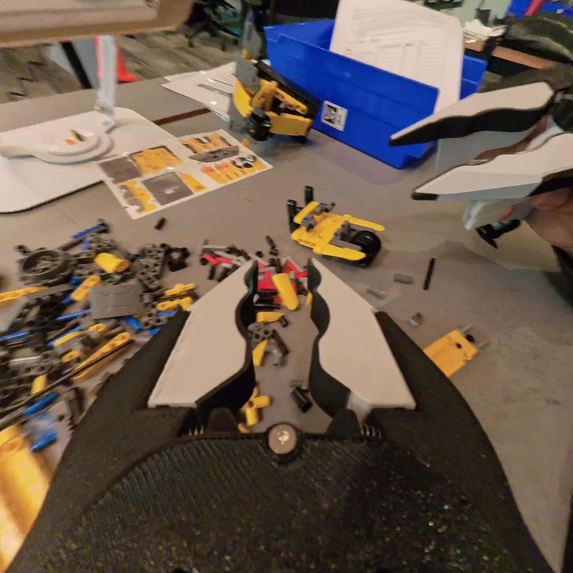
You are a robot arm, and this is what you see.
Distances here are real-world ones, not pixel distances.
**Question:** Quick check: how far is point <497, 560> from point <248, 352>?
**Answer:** 64 millimeters.

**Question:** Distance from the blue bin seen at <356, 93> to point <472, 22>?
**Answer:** 1545 millimeters.

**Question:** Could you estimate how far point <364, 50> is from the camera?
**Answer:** 433 millimeters.

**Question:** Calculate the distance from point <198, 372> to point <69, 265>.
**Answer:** 212 millimeters.

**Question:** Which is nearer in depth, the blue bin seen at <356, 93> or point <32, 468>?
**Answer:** Point <32, 468>.

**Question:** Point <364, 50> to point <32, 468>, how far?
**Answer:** 667 millimeters.

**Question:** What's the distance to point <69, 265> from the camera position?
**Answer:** 205 millimeters.

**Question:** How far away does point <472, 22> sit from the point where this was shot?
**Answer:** 1173 millimeters.

